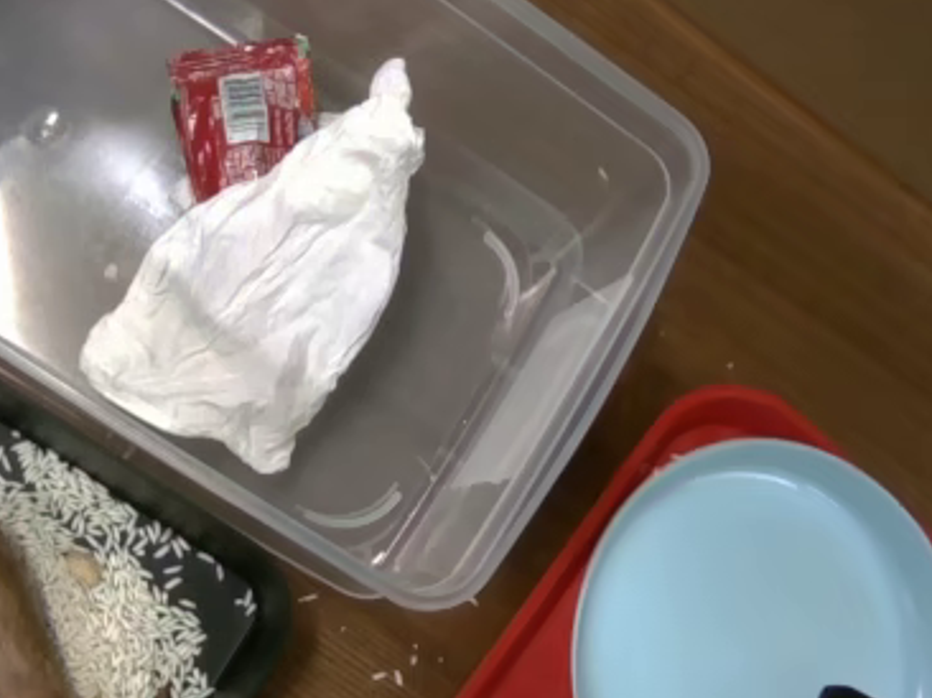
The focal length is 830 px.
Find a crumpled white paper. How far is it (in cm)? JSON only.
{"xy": [273, 268], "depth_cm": 29.9}
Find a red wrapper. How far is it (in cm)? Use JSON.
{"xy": [240, 110], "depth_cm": 31.6}
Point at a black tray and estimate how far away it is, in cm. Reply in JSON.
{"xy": [243, 612], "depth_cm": 31.0}
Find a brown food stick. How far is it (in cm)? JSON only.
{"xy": [3, 653], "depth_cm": 26.5}
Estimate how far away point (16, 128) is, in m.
0.33
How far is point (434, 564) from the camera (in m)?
0.29
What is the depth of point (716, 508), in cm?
35.7
